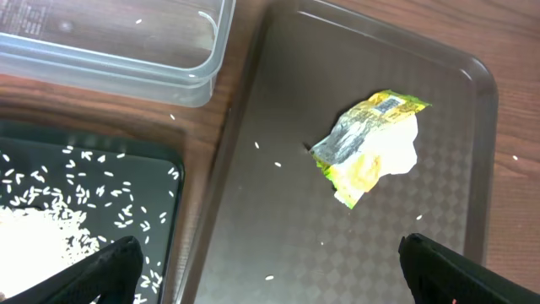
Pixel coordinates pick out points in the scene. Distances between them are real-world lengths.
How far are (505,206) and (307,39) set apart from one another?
30.7 centimetres

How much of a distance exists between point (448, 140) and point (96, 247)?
0.384m

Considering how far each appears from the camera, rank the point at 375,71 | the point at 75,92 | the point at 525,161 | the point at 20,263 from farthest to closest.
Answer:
the point at 525,161, the point at 375,71, the point at 75,92, the point at 20,263

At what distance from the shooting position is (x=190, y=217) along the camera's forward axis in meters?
0.260

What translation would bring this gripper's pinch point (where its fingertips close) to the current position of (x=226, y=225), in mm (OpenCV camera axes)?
(-42, 36, 166)

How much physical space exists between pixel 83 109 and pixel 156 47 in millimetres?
92

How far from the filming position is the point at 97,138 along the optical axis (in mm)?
252

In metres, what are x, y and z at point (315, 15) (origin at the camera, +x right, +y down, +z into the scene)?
(0.050, -0.159, 0.316)

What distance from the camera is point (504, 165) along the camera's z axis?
13.10 inches

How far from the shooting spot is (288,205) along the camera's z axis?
275mm

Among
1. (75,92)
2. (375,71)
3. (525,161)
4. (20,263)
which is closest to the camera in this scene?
(20,263)

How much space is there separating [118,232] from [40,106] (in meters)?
0.138

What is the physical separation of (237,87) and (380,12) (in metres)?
0.206

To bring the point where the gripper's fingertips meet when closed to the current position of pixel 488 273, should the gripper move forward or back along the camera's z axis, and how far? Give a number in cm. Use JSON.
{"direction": "back", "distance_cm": 3.0}

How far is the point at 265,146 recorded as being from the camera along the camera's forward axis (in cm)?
28.0

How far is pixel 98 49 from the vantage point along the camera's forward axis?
0.266 meters

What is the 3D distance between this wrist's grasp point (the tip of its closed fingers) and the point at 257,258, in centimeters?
18.0

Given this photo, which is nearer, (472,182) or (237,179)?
(237,179)

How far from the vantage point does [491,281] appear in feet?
0.202

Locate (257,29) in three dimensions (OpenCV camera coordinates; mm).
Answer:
(-16, -134, 298)

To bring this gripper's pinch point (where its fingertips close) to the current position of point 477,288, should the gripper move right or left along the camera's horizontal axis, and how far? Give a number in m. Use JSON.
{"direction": "right", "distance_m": 0.048}

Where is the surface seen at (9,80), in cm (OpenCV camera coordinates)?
(-24.1, -6.6, 25.0)

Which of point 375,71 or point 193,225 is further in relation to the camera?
point 375,71

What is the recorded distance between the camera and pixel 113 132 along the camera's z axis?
259mm

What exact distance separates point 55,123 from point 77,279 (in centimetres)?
24.8

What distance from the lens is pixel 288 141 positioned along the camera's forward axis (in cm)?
28.5
